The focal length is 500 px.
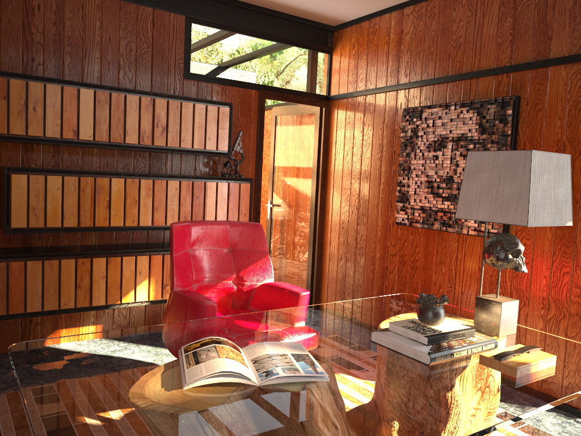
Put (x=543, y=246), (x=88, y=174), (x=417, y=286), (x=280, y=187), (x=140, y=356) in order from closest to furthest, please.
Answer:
(x=140, y=356) < (x=543, y=246) < (x=88, y=174) < (x=417, y=286) < (x=280, y=187)

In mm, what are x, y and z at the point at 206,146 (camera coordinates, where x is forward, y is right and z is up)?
(3574, -594, 506)

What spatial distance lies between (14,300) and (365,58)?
10.2 feet

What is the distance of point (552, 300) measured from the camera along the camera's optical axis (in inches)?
113

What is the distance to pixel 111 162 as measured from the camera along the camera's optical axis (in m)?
3.53

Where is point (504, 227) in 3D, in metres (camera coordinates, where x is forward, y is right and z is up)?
(3.07, 1.30, -0.06)

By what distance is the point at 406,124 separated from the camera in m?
3.69

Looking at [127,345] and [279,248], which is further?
[279,248]

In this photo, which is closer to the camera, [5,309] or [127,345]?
[127,345]

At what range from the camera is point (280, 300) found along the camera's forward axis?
2.62 m

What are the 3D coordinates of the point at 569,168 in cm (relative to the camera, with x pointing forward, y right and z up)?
(195, 108, 19)

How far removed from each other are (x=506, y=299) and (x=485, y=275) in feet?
4.10

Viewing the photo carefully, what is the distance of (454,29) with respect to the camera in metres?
3.43

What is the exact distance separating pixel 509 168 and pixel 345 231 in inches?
100

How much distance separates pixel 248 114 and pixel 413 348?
9.25 ft

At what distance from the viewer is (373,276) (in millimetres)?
4089

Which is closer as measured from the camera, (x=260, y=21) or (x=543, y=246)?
(x=543, y=246)

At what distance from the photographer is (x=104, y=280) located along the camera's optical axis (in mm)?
3263

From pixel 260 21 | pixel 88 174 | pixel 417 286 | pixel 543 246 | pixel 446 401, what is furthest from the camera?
pixel 260 21

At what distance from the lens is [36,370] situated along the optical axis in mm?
1449

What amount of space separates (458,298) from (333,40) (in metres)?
2.50

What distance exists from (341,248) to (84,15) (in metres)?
2.66

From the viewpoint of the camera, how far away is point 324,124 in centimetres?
452
